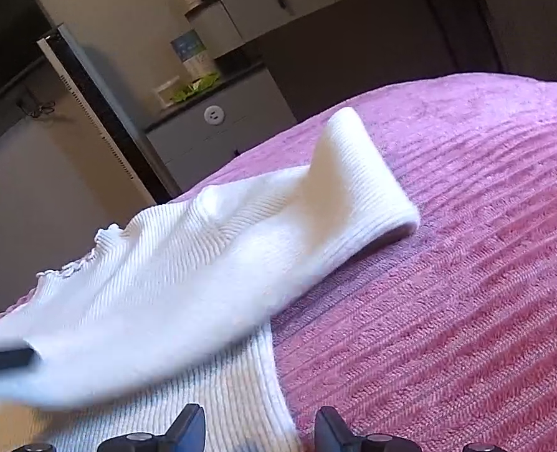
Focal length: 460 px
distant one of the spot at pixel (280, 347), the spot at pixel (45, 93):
The spot at pixel (45, 93)
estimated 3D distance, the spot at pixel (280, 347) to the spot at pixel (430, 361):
7.7 cm
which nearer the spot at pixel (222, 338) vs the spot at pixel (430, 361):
The spot at pixel (430, 361)
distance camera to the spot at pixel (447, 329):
17.9 cm
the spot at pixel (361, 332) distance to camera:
20.2 cm
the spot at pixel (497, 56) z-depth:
140.8 cm
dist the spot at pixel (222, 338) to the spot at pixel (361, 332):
7.2 cm
